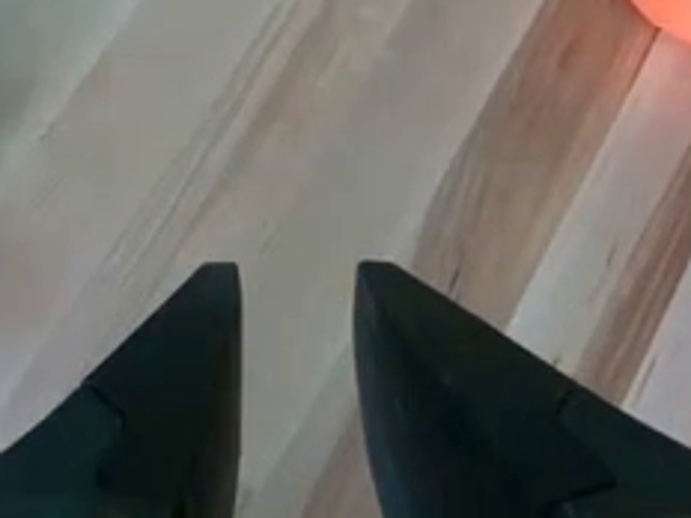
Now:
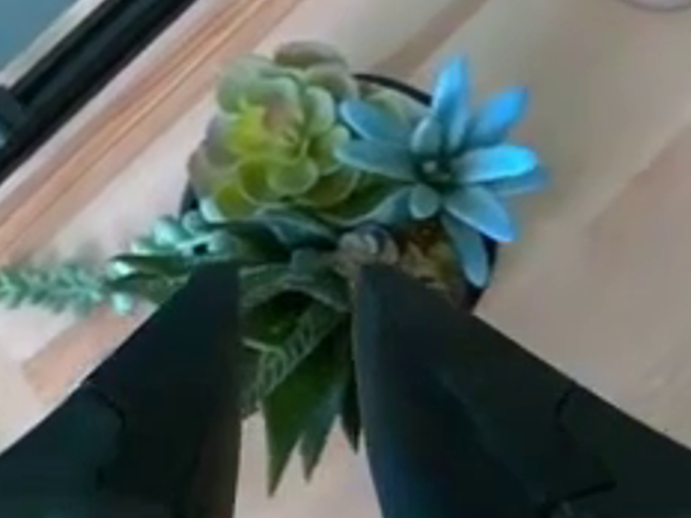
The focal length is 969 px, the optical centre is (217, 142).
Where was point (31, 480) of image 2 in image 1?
on the gripper
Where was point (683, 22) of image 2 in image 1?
out of view
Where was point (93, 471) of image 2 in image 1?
on the gripper
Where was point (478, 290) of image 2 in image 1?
out of view
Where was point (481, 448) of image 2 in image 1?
on the gripper
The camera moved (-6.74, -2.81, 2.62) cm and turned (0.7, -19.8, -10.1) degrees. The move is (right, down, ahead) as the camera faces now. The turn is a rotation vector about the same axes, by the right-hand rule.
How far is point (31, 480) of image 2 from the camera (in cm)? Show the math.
In image 1: it moves with the camera, so can't triangulate
Depth ≈ 6.0 cm
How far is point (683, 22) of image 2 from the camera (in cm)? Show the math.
In image 1: out of view, so can't triangulate
Depth ≈ 35.7 cm
